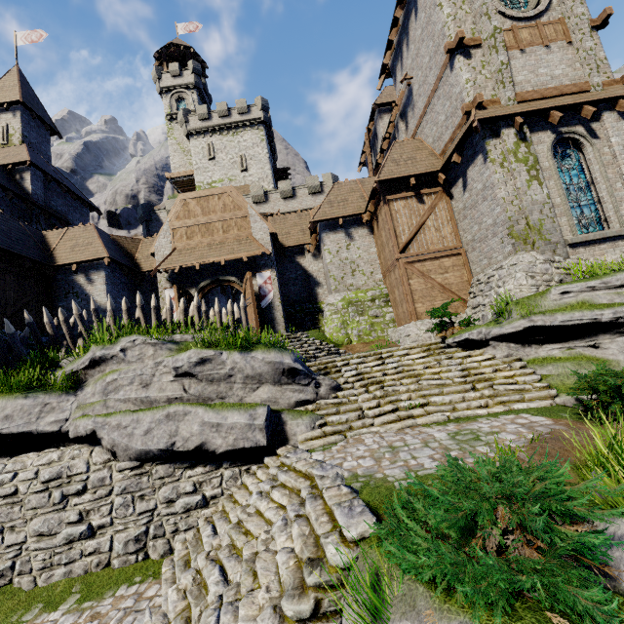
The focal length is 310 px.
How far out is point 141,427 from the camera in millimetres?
7430

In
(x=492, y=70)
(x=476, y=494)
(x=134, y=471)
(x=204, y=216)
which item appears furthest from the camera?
(x=204, y=216)

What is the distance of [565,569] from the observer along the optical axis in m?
2.30

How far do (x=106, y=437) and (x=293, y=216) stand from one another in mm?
17861

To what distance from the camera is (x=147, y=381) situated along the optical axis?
843cm

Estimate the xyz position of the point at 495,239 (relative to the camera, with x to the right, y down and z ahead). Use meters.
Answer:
(7.02, -2.78, 11.92)

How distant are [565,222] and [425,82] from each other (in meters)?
9.53

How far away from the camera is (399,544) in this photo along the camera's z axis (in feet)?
10.3

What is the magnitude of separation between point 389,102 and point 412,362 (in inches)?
767

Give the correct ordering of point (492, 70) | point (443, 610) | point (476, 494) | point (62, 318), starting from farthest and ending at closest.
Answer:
point (492, 70) → point (62, 318) → point (476, 494) → point (443, 610)

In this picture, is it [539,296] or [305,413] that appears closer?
[305,413]

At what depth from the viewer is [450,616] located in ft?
8.15

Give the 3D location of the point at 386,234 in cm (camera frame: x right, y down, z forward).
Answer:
(359, -373, 1501)

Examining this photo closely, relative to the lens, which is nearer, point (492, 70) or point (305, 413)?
point (305, 413)

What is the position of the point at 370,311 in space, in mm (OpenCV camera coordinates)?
(3004, -25, 16156)

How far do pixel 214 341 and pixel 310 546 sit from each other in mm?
6187

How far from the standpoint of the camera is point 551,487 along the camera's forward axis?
9.07 feet

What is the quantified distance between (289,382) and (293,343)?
4.69 metres

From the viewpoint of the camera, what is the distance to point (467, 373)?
954 centimetres

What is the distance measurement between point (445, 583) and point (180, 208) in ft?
62.6

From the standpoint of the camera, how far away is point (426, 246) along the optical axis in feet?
46.2

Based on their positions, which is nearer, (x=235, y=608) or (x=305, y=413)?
(x=235, y=608)

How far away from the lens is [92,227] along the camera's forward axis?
18875mm
